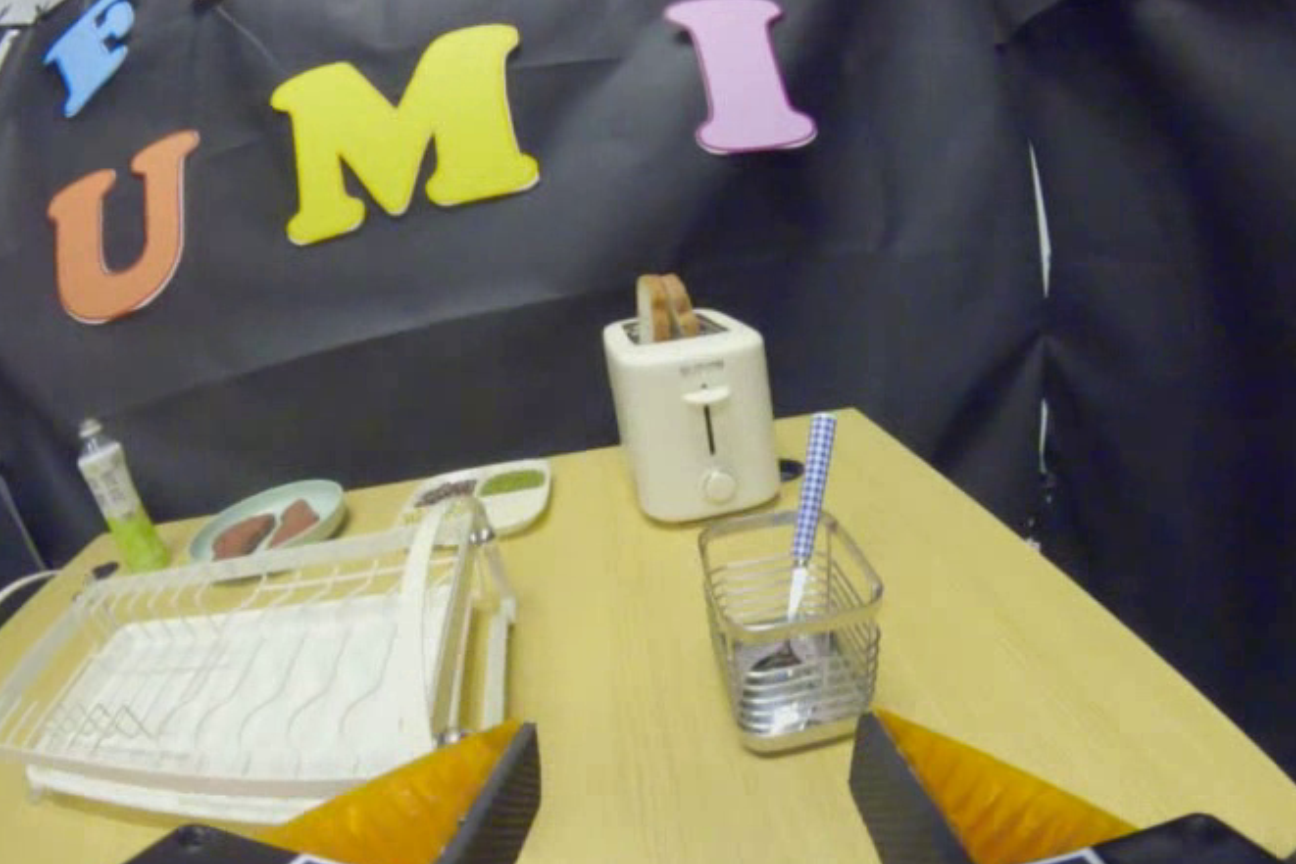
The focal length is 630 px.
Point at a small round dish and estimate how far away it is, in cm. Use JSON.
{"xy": [310, 508], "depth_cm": 63.0}
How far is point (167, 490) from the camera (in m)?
0.716
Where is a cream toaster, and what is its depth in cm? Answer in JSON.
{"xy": [693, 410], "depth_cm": 49.0}
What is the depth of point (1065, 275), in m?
0.780
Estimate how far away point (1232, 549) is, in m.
0.564
